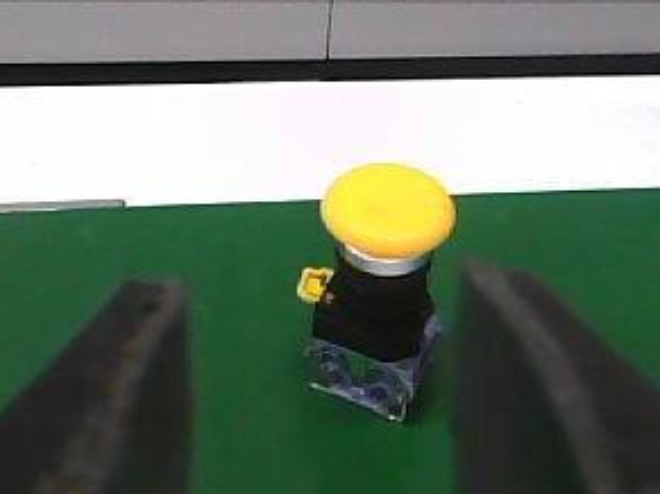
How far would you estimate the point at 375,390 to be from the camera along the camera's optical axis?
357 mm

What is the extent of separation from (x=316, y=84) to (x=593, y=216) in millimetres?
219

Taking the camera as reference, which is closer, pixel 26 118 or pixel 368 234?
pixel 368 234

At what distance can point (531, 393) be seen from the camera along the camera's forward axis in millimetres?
89

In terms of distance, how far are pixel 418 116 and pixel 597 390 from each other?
0.515 m

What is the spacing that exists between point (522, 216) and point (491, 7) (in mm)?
199

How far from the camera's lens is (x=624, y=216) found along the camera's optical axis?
1.439ft

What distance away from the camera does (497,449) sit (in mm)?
101

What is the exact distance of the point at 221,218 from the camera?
0.426m

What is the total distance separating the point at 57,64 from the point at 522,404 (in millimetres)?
545

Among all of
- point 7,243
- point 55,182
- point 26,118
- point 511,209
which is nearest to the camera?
point 7,243

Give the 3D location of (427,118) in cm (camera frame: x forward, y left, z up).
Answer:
(59.4, -5.2, 6.8)

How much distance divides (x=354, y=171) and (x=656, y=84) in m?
0.348

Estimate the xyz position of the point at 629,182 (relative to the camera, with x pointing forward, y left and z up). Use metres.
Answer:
(0.564, -0.150, 0.033)

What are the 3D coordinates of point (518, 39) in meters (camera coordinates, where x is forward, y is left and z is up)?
(0.614, -0.105, 0.115)

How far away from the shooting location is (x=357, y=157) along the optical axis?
0.567 m

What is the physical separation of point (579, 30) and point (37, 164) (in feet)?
0.984

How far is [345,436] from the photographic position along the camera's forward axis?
35.4cm

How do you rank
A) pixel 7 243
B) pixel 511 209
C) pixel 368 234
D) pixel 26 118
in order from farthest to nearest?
pixel 26 118
pixel 511 209
pixel 7 243
pixel 368 234

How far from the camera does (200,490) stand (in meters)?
0.338

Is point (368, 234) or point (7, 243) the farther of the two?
point (7, 243)

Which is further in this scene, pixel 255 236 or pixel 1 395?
pixel 255 236

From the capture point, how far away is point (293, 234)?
0.422m
